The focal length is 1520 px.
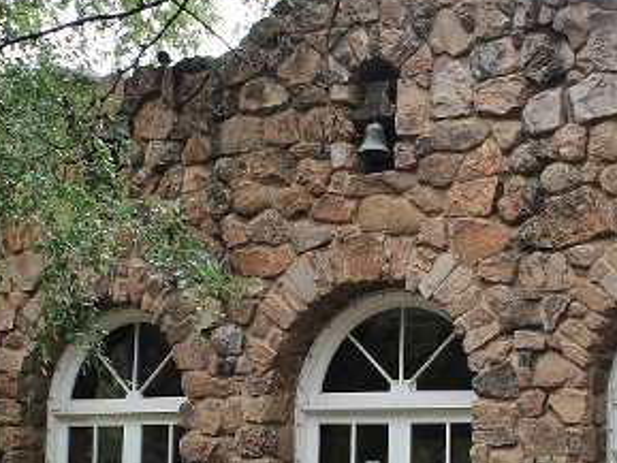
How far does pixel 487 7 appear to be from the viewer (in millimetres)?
10595

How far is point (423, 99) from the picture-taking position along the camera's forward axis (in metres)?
10.8

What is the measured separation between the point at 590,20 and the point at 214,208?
10.5ft

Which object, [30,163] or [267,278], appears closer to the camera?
[30,163]

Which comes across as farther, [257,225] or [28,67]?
[257,225]

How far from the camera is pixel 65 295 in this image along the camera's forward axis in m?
9.87

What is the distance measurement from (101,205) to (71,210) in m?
0.43

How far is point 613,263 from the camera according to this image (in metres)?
9.77

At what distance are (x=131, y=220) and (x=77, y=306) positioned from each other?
734 mm

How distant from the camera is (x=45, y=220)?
9.33 m

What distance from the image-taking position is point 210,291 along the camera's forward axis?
33.3 ft

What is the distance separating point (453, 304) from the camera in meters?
10.4

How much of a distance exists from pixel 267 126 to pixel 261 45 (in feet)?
2.09

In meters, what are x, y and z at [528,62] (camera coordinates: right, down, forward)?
(1.49, -1.14, 10.34)

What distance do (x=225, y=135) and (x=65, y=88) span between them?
2583 millimetres

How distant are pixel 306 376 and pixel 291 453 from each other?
58cm

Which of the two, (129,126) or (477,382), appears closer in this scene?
(477,382)

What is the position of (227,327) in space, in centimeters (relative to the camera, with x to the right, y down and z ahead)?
(-60, 71, 1129)

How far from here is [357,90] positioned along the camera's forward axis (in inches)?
440

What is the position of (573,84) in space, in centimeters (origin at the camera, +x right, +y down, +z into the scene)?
(177, -98, 1017)

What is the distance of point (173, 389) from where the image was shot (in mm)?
11946
